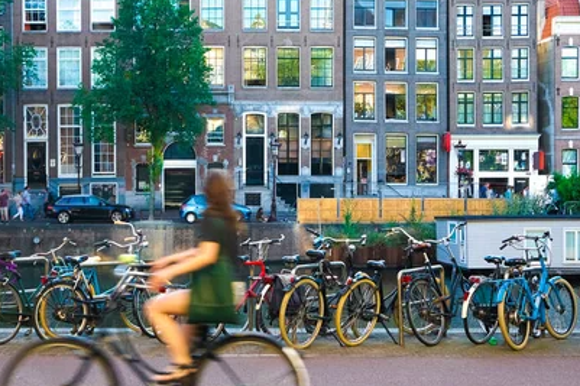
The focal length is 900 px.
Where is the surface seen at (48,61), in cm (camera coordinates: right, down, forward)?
(-1112, -606, 4190)

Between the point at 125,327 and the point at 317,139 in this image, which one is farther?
the point at 317,139

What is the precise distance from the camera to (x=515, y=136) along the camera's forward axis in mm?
42405

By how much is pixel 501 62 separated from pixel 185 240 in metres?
18.8

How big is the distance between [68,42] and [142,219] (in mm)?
9780

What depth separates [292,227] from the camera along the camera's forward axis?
106 ft

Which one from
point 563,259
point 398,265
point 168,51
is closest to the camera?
point 563,259

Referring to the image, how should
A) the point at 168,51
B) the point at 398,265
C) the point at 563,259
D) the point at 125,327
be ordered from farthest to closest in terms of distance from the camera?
the point at 168,51
the point at 398,265
the point at 563,259
the point at 125,327

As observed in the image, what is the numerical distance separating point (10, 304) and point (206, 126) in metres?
31.7

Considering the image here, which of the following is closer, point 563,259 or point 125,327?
point 125,327

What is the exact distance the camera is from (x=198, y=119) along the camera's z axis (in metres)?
38.3

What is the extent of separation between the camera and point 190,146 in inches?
1607

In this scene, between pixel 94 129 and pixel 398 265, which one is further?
pixel 94 129

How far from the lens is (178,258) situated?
5385 mm

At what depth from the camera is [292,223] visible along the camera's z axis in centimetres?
3267

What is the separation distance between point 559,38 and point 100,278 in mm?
34455

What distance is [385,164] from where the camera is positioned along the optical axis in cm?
4243

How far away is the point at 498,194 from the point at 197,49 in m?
16.1

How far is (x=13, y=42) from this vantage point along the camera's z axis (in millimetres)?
42061

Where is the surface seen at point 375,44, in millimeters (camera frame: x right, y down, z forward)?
(4035, -7040, 42422)

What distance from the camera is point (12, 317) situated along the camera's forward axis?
9.81 m

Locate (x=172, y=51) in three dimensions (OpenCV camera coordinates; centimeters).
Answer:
(-475, -576, 3676)

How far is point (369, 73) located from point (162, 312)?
3804cm
